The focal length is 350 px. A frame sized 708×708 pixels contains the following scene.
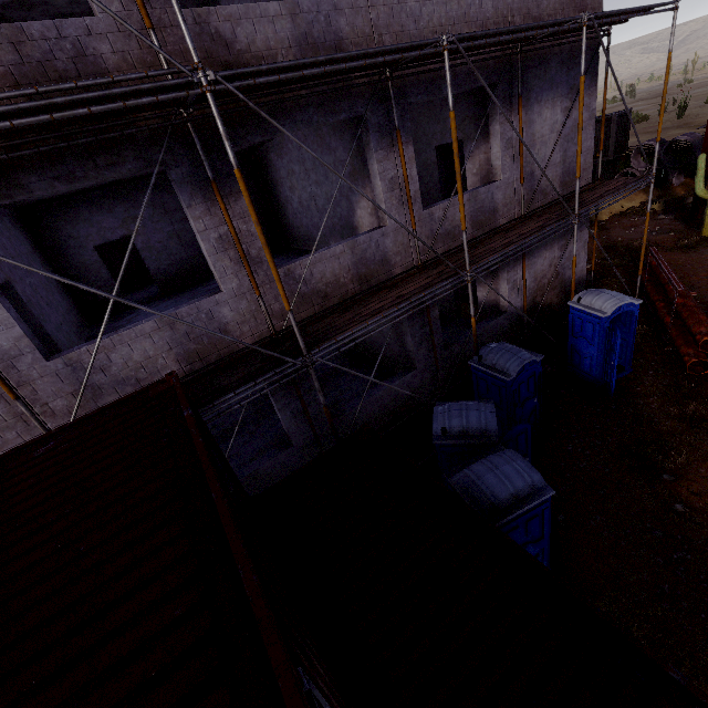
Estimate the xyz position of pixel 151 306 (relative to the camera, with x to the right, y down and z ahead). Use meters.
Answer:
(-6.78, -1.57, 11.82)

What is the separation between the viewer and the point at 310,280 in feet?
24.7

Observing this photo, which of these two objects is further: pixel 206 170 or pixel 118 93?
pixel 206 170

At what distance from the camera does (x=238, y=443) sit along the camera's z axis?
10883 mm

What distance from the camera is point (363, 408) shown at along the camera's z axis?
941cm

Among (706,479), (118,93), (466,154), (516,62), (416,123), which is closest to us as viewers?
(118,93)

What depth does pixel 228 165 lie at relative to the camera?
20.0ft

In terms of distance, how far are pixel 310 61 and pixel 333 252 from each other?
3383 millimetres

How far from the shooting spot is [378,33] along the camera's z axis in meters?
6.81

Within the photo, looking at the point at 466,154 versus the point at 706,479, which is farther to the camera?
the point at 466,154

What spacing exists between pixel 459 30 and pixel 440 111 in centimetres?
303

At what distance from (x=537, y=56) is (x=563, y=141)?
250 cm

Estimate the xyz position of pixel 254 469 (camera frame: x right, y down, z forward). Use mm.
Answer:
(-2283, 2666, 8164)

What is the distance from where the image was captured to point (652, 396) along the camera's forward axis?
354 inches

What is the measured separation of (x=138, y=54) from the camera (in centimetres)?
511

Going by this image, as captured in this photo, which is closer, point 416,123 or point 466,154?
point 466,154

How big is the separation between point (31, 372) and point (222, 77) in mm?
5155

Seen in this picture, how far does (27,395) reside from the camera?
5551 mm

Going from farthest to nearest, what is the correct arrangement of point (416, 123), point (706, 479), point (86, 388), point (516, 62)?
point (416, 123) → point (516, 62) → point (706, 479) → point (86, 388)

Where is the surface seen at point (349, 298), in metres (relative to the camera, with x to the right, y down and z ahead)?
(-0.11, -1.25, 7.89)

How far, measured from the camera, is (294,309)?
7535mm

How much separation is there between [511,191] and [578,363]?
525 cm

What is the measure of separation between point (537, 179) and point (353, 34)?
6.70 metres
